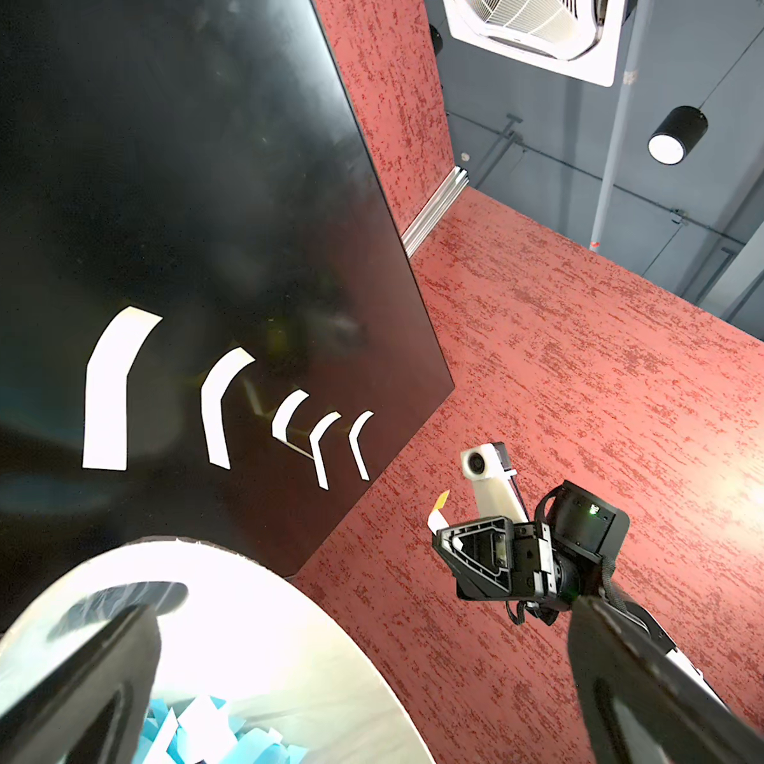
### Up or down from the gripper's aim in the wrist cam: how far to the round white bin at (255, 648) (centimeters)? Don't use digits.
Down twenty-one centimetres.

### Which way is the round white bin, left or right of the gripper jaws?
Left.

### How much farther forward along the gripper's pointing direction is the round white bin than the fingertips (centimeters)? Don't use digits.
Thirteen centimetres.

